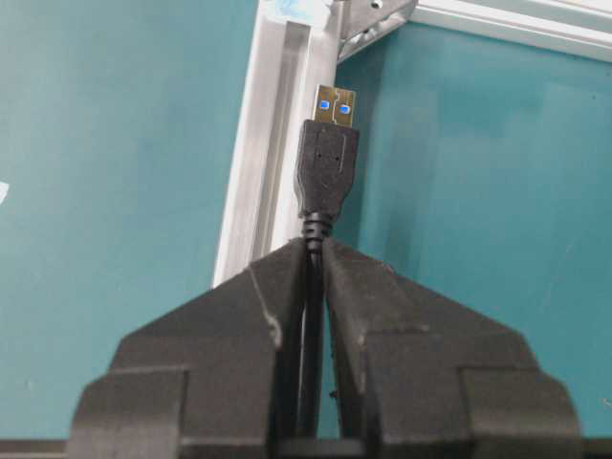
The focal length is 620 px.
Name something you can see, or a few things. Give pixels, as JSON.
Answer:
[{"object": "wire", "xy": [312, 248]}]

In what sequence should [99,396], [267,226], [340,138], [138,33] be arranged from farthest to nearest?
[138,33] > [267,226] > [340,138] > [99,396]

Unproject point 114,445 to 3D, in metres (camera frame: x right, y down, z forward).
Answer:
(-0.020, 0.022, 0.065)

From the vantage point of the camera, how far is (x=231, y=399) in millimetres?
69

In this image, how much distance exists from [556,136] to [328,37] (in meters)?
0.102

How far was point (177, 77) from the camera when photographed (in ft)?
0.768

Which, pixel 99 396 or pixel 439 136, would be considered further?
pixel 439 136

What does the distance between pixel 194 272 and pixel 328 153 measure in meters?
0.077

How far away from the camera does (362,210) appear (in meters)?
0.229

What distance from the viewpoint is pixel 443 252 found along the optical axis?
9.00 inches

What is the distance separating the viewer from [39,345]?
8.06 inches

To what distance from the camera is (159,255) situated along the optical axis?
0.217m

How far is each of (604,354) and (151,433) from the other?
206mm

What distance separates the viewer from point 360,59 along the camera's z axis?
0.805 ft

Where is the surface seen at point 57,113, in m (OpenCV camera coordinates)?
(-0.088, -0.045, 0.225)

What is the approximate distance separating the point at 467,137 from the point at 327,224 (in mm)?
107

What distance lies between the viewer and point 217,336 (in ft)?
0.266

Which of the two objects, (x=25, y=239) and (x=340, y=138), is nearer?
(x=340, y=138)
